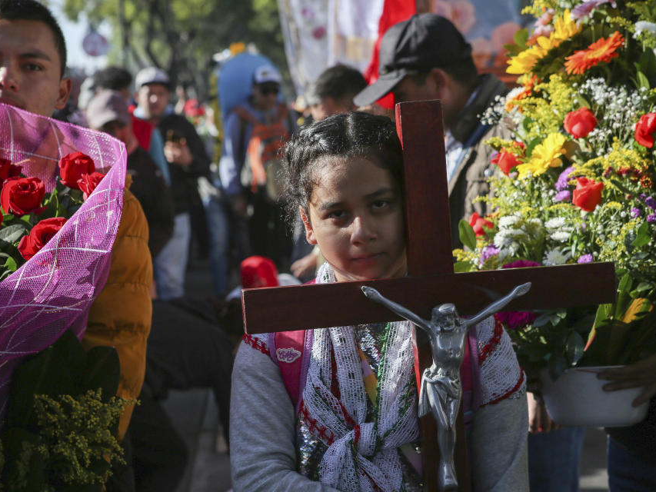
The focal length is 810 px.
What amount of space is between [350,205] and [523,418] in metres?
0.61

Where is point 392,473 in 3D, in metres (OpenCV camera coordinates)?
(0.14, 0.49, 1.74)

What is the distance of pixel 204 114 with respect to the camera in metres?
20.2

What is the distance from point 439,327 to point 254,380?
452 millimetres

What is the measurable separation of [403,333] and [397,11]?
3367 millimetres

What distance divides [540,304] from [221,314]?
294 centimetres

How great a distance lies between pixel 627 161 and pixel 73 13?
4128 cm

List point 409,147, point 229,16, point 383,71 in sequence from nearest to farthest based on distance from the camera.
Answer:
1. point 409,147
2. point 383,71
3. point 229,16

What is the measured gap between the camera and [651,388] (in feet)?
7.43

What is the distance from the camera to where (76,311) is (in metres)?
1.81

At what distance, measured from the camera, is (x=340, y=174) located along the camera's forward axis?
1790mm

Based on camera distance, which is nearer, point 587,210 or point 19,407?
point 19,407

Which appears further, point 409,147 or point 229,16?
point 229,16

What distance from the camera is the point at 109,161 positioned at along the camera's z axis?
2.27 m

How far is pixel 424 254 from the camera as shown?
1.68 m

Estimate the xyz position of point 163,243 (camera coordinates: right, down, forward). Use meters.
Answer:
(-0.98, -0.02, 4.85)

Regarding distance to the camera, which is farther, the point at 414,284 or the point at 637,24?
the point at 637,24

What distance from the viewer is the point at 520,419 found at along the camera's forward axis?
1.78 m

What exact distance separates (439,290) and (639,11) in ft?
4.41

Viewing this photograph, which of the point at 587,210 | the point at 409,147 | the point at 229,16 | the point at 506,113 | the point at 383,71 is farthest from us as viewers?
the point at 229,16

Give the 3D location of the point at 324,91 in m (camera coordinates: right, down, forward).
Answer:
(-0.02, -0.92, 4.84)

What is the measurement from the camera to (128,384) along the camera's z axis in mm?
2143

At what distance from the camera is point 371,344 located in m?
1.84
